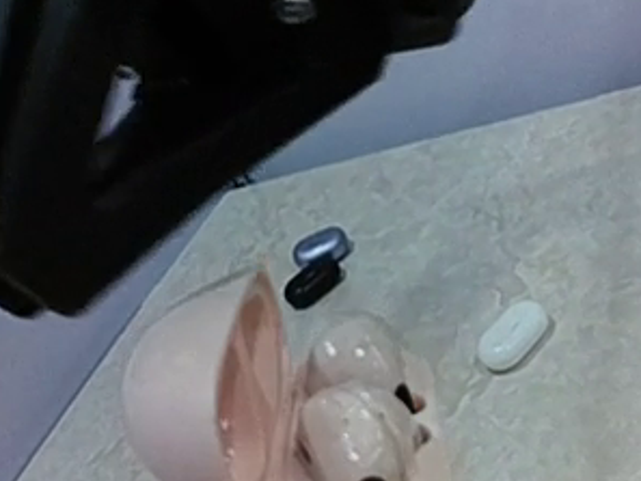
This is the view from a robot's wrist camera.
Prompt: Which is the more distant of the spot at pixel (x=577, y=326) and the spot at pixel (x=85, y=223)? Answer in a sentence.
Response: Checking the spot at pixel (x=577, y=326) against the spot at pixel (x=85, y=223), the farther from the camera turns out to be the spot at pixel (x=577, y=326).

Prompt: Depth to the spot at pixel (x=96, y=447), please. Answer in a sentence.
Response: In this image, the depth of the spot at pixel (x=96, y=447) is roughly 72.3 centimeters.

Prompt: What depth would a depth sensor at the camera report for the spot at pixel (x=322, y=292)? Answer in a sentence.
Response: The camera depth at the spot at pixel (x=322, y=292) is 76.4 centimeters.

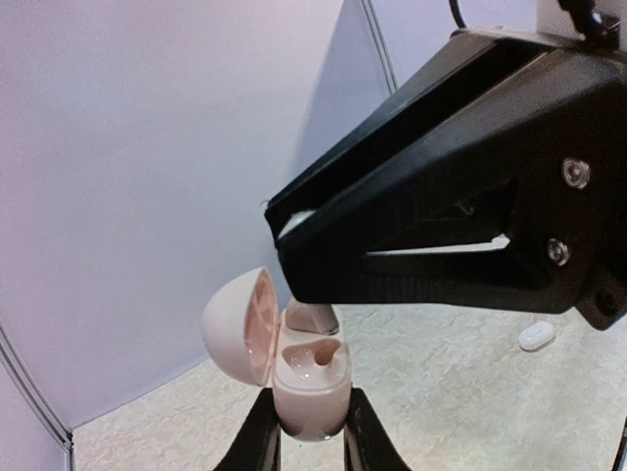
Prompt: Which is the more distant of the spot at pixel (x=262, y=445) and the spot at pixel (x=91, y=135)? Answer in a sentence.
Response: Checking the spot at pixel (x=262, y=445) against the spot at pixel (x=91, y=135), the farther from the camera turns out to be the spot at pixel (x=91, y=135).

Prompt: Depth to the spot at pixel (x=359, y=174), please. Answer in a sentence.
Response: In this image, the depth of the spot at pixel (x=359, y=174) is roughly 7.5 centimeters.

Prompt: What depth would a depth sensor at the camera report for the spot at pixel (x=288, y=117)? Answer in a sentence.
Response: The camera depth at the spot at pixel (x=288, y=117) is 78.2 centimeters.

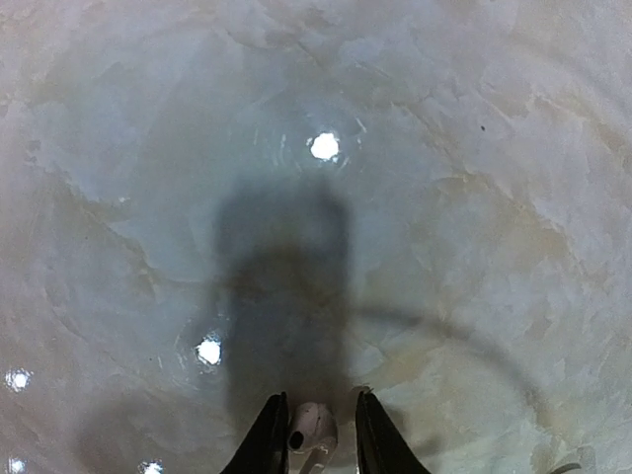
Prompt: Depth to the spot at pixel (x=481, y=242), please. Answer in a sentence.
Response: In this image, the depth of the spot at pixel (x=481, y=242) is roughly 9.2 centimeters.

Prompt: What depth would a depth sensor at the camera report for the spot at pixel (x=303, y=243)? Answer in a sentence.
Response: The camera depth at the spot at pixel (x=303, y=243) is 9.0 centimeters.

